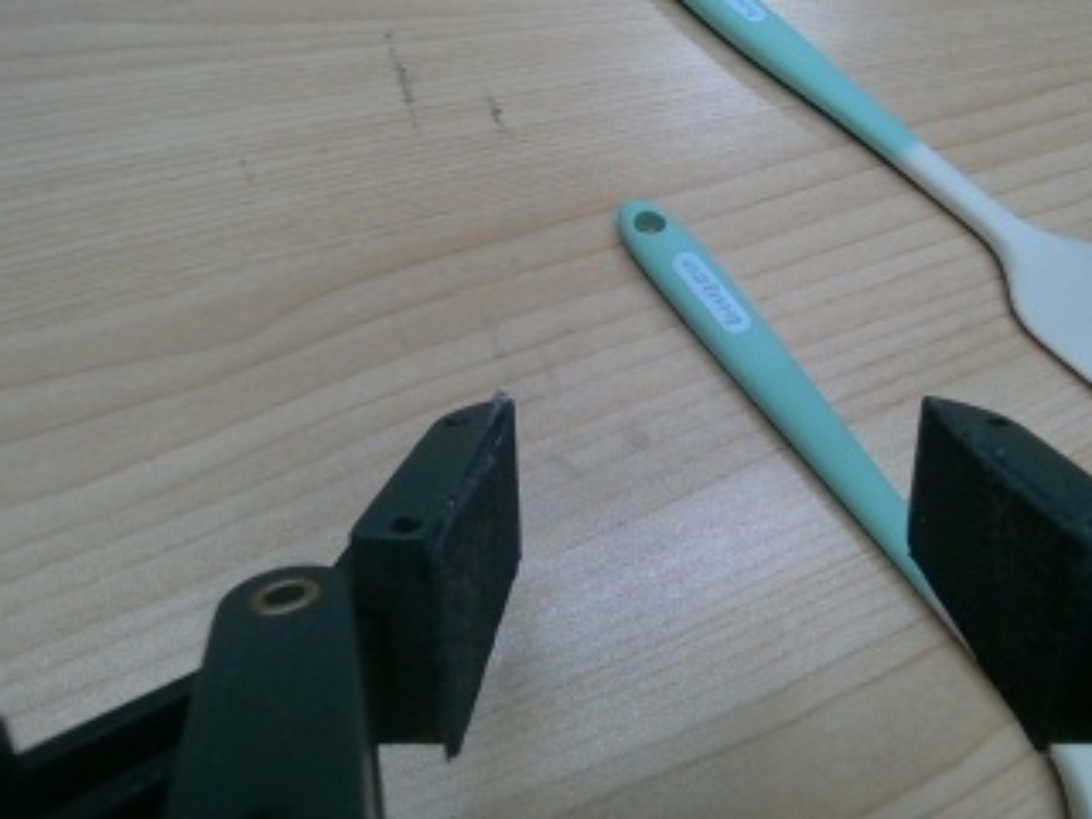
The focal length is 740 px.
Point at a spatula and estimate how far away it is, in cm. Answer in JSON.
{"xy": [1008, 220], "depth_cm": 19.3}
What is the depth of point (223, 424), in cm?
15.0
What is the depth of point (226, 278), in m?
0.17
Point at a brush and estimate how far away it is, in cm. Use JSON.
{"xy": [769, 387], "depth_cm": 16.0}
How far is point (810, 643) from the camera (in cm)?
14.2
